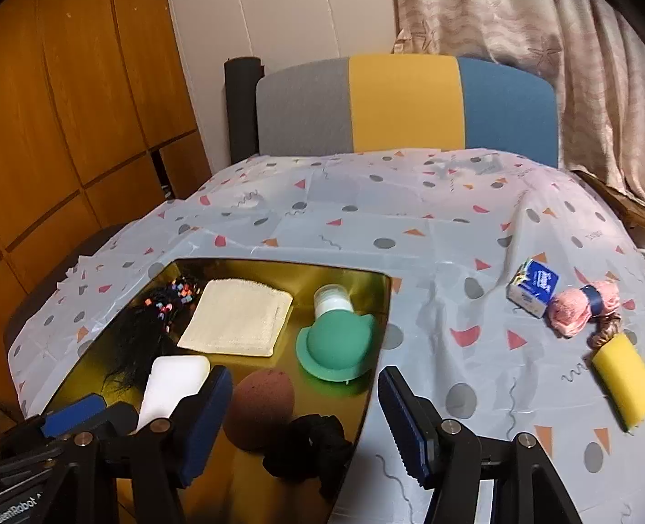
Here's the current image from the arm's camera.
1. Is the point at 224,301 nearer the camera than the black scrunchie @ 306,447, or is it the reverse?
the black scrunchie @ 306,447
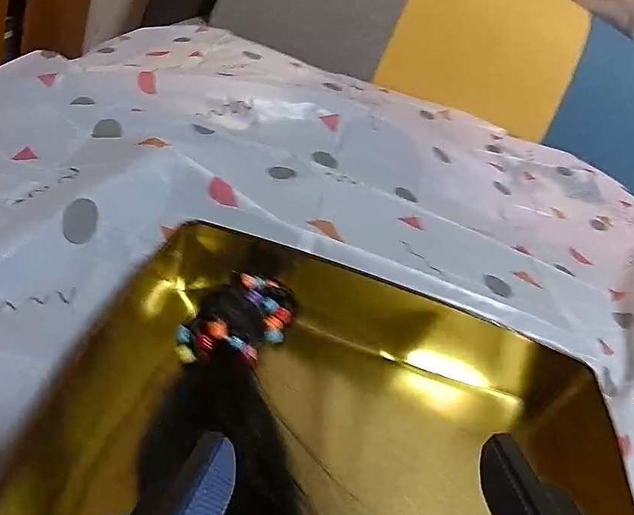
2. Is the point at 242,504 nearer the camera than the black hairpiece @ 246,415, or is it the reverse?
the point at 242,504
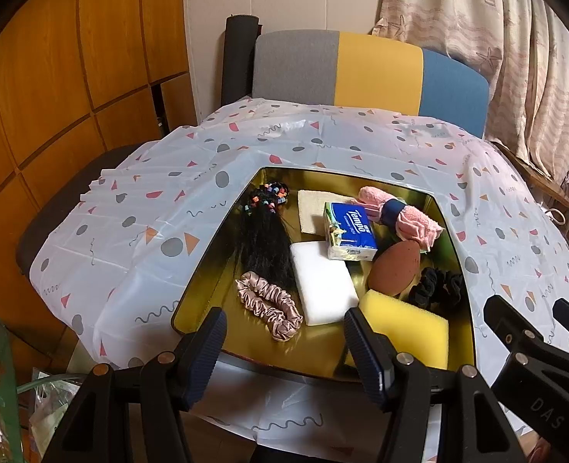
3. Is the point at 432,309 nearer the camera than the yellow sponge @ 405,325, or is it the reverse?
the yellow sponge @ 405,325
